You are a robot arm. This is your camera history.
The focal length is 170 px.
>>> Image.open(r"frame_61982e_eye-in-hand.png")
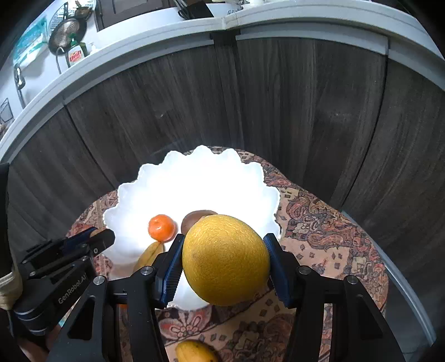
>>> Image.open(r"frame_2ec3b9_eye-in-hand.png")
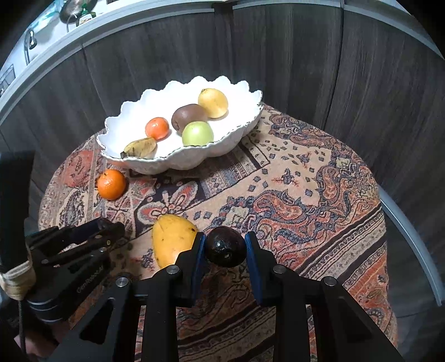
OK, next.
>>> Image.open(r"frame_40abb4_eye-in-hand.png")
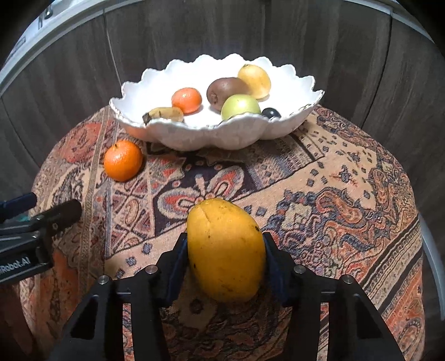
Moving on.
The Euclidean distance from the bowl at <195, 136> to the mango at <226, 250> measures 9 cm.
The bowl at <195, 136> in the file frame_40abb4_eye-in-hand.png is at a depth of 13 cm.
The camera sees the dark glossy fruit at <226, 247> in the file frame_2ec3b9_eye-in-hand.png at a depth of 10 cm.
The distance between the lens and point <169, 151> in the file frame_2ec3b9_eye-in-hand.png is 27 cm.
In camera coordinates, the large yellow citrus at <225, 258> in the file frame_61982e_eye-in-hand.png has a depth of 8 cm.
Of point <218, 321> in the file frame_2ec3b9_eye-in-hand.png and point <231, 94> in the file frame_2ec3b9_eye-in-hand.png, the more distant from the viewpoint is point <231, 94> in the file frame_2ec3b9_eye-in-hand.png.
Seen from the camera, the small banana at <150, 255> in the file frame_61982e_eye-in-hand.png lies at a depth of 22 cm.
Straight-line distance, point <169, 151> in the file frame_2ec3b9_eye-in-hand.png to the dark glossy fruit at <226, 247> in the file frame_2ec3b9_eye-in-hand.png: 21 cm.
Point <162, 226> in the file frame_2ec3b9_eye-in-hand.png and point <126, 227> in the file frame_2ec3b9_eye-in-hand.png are 8 cm apart.
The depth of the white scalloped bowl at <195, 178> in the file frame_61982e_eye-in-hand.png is 33 cm.
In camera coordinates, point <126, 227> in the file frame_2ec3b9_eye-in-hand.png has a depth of 19 cm.
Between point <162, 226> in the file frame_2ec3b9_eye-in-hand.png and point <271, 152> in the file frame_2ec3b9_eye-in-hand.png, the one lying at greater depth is point <271, 152> in the file frame_2ec3b9_eye-in-hand.png.
